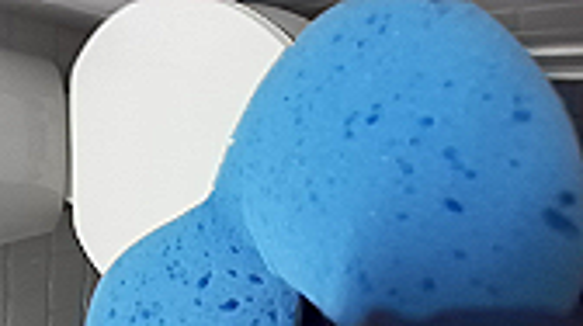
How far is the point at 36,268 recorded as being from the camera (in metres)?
0.72

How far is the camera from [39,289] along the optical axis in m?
0.73

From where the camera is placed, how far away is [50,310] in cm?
75.8

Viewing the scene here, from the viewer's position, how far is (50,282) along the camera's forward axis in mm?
747

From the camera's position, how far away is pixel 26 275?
70.4 centimetres

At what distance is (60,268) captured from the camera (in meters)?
0.76

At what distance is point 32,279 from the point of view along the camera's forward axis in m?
0.72
